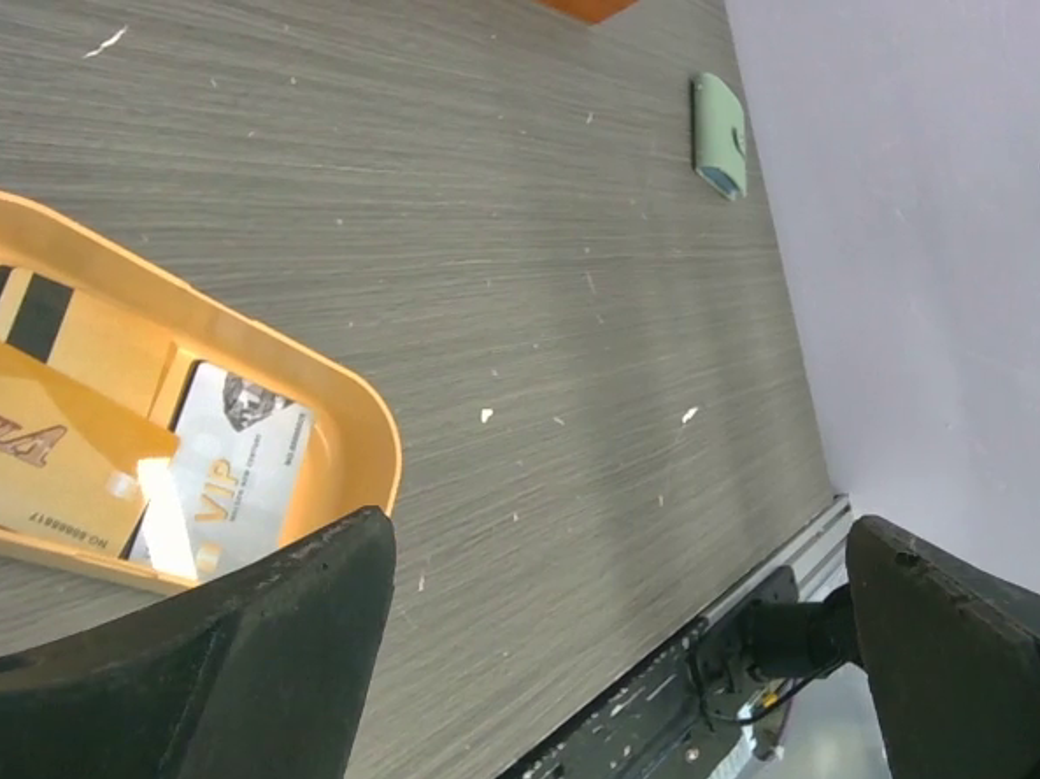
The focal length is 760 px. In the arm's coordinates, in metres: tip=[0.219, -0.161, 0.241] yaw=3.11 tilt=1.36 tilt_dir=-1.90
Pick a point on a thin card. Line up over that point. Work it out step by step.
Thin card: pixel (213, 521)
Where the gripper would land: (122, 594)
Offset right in the image ≈ 0.023 m
Offset up in the image ≈ 0.031 m
Image right, in the arm's axes = (cos(yaw), sin(yaw)) = (cos(3.11), sin(3.11)) = (-1.000, 0.032)
Image up, in the arm's axes = (-sin(yaw), cos(yaw)) = (-0.032, -1.000)
Move = offset right * image right + offset up * image up = 0.023 * (-1.000, 0.032) + 0.031 * (-0.032, -1.000) = (-0.024, -0.030) m
New position = tip + move = (0.219, -0.161) + (-0.024, -0.030) = (0.195, -0.191) m
Distance to move = sqrt((-0.024)^2 + (-0.030)^2) = 0.038 m
Already lined up (within 0.02 m)? 0.038 >= 0.02, so no
